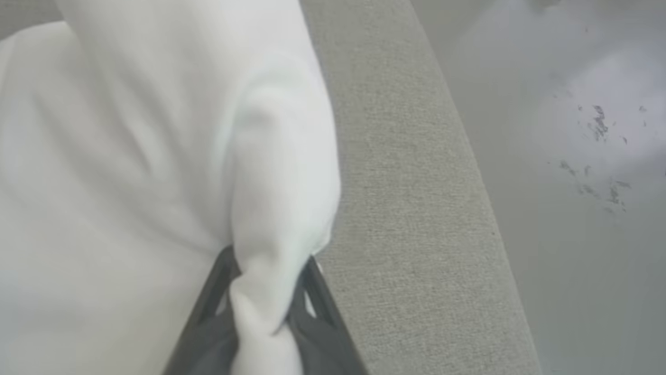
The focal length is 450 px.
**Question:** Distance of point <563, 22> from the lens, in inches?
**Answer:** approximately 46.2 in

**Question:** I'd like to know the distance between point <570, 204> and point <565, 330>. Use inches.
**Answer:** approximately 9.8 in

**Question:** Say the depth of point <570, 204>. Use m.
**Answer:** approximately 0.872 m

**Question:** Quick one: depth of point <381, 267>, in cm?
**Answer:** approximately 24.0 cm

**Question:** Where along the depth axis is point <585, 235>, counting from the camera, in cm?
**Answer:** approximately 84.7 cm

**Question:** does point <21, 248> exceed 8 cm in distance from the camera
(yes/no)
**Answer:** yes

